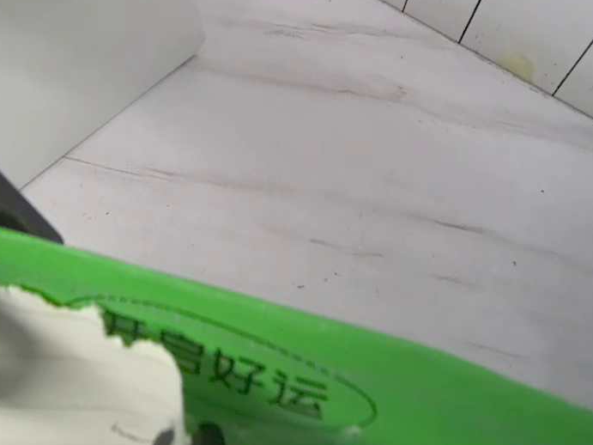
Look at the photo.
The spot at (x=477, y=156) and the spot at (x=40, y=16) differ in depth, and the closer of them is the spot at (x=40, y=16).
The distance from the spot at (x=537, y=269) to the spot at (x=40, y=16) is 0.341 metres.
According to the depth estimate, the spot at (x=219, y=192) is 0.390 metres from the camera.
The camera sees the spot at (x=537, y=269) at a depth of 0.399 metres.
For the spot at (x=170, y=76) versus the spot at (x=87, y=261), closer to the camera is the spot at (x=87, y=261).
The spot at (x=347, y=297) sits 0.372 metres from the camera.
